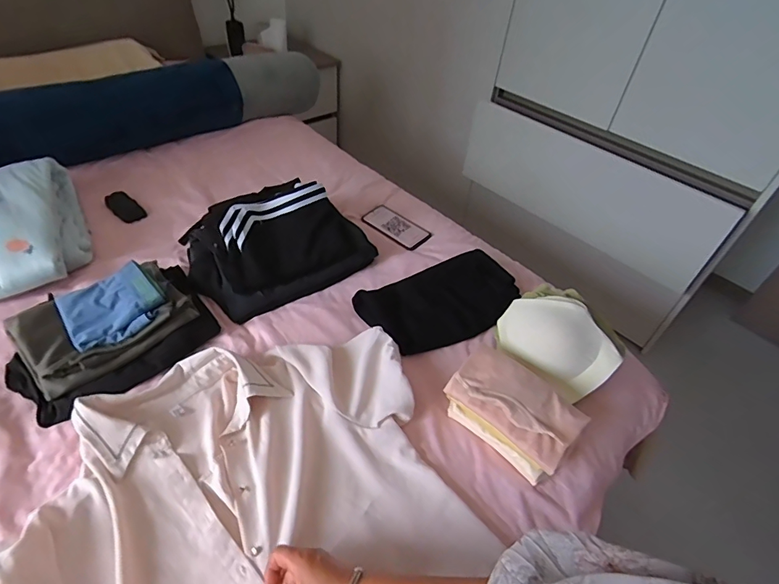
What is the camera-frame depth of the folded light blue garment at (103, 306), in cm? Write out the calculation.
Edges: (65, 330), (159, 285)
Physical size across the line of sight ≈ 17.0 cm
Size in the image = sqrt((159 - 65)^2 + (330 - 285)^2) = 104 px
Focal length ≈ 440 px
Distance = focal length * physical size / size in the image = 440 * 17.0 / 104 = 71.9 cm
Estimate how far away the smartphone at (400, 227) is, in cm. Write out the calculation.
Edges: (369, 211), (423, 243)
Physical size across the line of sight ≈ 14.8 cm
Size in the image = sqrt((423 - 369)^2 + (243 - 211)^2) = 63 px
Distance = focal length * physical size / size in the image = 440 * 14.8 / 63 = 103.4 cm
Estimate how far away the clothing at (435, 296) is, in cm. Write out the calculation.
Edges: (368, 325), (511, 274)
Physical size across the line of sight ≈ 28.9 cm
Size in the image = sqrt((511 - 368)^2 + (325 - 274)^2) = 152 px
Distance = focal length * physical size / size in the image = 440 * 28.9 / 152 = 83.7 cm
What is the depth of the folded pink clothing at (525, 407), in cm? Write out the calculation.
Edges: (457, 369), (563, 456)
Physical size across the line of sight ≈ 21.1 cm
Size in the image = sqrt((563 - 457)^2 + (456 - 369)^2) = 137 px
Distance = focal length * physical size / size in the image = 440 * 21.1 / 137 = 67.8 cm
